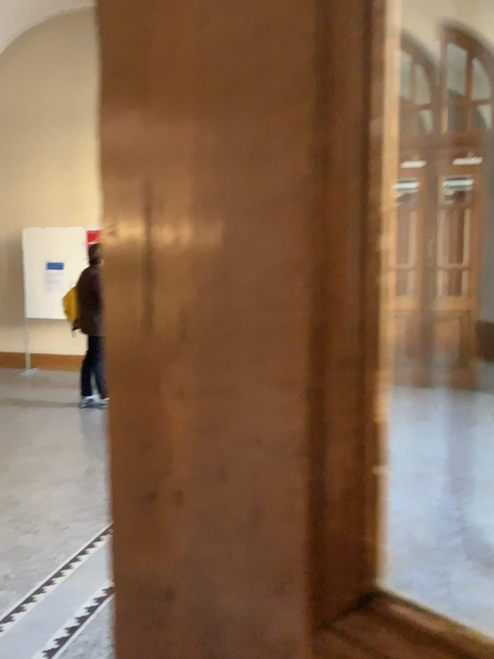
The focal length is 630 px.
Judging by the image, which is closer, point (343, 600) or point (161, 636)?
point (343, 600)

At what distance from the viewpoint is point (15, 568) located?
3.20 m

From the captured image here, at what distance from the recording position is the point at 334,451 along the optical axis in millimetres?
239

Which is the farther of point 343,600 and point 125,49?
point 125,49

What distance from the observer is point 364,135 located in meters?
0.23

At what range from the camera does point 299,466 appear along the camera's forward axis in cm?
24

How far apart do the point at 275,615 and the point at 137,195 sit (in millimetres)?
189

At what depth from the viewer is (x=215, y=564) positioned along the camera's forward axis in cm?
28

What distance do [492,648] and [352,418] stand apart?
0.08 metres

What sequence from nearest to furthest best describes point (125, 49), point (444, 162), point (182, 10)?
point (182, 10)
point (125, 49)
point (444, 162)

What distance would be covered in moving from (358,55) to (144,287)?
0.14 metres

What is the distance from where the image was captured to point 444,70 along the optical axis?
1.65 meters

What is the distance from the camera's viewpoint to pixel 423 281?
1707 millimetres

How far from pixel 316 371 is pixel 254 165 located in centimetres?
8

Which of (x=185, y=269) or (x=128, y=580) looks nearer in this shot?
(x=185, y=269)

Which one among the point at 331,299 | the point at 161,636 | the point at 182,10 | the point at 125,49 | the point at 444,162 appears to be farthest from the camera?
the point at 444,162

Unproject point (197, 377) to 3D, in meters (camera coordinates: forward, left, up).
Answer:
(0.27, 0.02, -0.02)

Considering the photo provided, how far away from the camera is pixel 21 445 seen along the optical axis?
16.2ft

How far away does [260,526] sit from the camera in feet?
0.83

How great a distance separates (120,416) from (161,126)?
0.47ft

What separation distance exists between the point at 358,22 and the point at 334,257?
0.08 meters

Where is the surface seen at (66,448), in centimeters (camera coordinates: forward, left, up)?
(487, 140, -92)

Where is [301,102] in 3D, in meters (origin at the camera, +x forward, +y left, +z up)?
(0.22, -0.02, 0.08)
